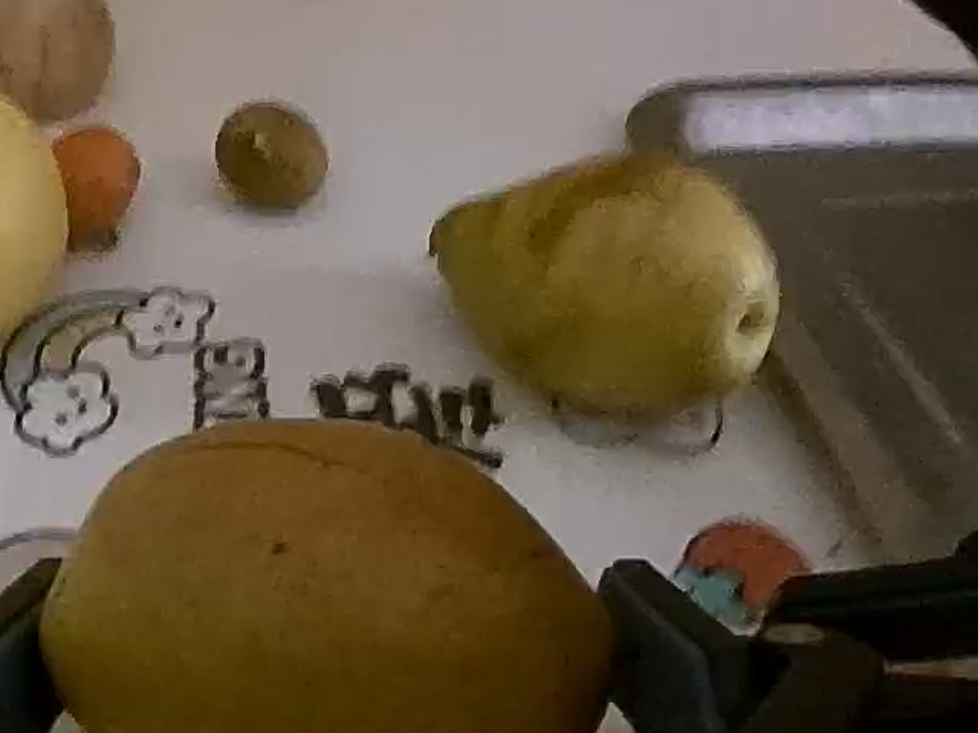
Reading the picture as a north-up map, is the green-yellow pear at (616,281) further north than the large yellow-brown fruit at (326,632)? Yes
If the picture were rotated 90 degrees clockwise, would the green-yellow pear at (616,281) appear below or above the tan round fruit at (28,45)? Below
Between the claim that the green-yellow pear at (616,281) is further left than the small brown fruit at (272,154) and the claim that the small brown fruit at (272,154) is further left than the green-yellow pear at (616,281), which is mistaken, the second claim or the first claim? The first claim
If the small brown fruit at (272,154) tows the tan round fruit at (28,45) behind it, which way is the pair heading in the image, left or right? Right
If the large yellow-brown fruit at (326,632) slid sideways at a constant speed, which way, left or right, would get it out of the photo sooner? Left
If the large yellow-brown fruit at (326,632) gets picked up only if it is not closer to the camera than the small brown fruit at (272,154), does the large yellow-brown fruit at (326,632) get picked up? No
